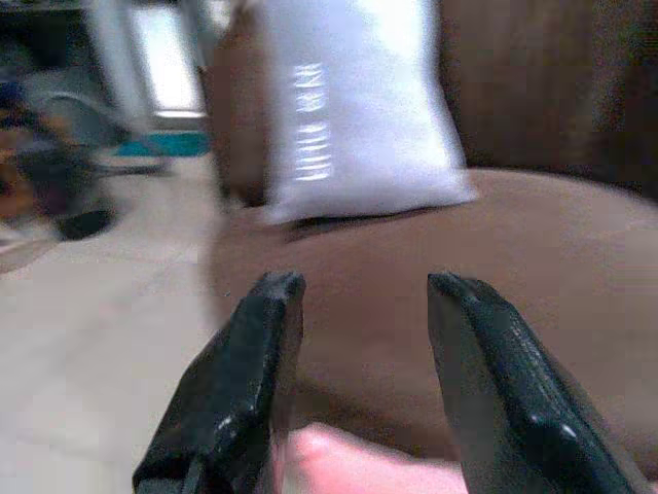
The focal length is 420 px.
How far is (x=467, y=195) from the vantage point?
1.881 feet

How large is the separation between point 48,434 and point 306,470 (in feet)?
2.303

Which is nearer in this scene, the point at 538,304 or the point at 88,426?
the point at 538,304

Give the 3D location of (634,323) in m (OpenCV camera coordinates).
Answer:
(0.270, 0.068, 0.375)

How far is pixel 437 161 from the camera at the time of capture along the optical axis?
53.3cm

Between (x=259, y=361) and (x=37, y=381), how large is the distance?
1040 mm

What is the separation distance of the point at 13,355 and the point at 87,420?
0.948 feet

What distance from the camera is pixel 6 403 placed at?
832mm

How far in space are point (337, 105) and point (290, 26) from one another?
0.439ft

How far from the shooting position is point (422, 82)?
546 mm

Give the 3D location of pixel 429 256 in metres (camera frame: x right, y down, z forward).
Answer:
(0.103, 0.010, 0.456)

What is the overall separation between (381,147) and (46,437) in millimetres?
817

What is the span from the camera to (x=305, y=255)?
0.488m

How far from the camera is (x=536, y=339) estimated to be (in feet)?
0.227

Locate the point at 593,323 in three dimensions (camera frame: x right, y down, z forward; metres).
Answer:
(0.233, 0.068, 0.375)

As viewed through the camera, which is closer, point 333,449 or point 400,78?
point 333,449

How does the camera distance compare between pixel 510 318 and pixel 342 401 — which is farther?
pixel 342 401

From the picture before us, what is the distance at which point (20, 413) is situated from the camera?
81.7 cm

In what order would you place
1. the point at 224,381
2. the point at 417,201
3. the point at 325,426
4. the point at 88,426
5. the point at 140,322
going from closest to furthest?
the point at 224,381, the point at 325,426, the point at 417,201, the point at 88,426, the point at 140,322

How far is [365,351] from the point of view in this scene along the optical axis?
1.266ft

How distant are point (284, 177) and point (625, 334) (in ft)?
1.264

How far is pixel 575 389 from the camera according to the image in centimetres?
6.1

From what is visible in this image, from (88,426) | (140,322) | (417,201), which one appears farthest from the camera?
(140,322)
